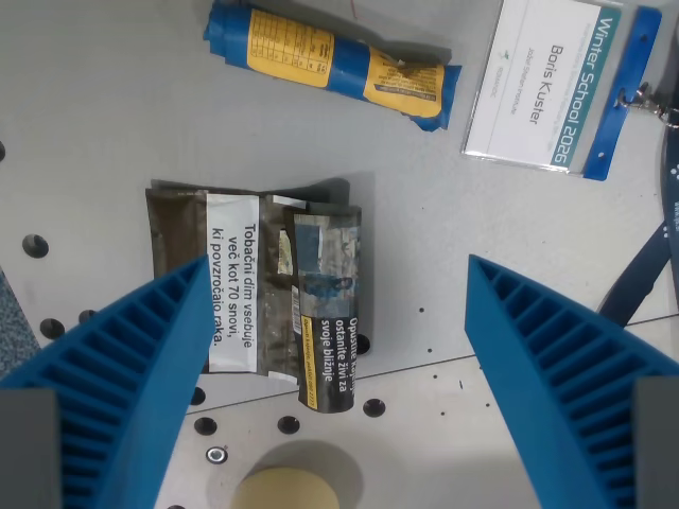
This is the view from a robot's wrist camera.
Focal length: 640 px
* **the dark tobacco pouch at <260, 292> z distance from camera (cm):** 46.7
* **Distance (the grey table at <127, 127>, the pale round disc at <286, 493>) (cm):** 30.3
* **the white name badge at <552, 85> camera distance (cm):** 40.8
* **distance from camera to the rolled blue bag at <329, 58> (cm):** 37.1
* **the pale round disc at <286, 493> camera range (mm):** 512
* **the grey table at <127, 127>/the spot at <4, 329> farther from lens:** spot at <4, 329>
